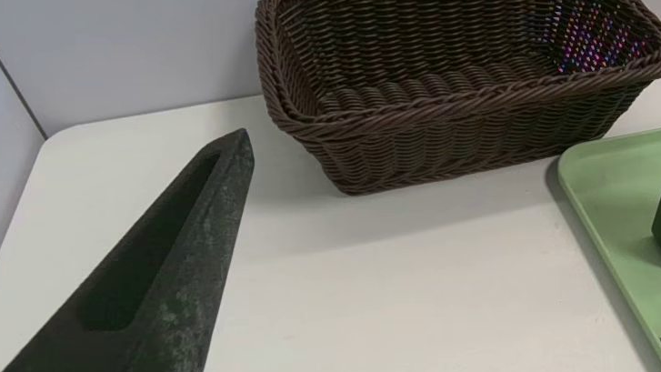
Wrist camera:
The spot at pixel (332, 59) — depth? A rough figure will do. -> around 21in
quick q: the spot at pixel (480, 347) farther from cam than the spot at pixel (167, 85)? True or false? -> false
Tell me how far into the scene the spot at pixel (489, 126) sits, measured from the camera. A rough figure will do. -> around 16in
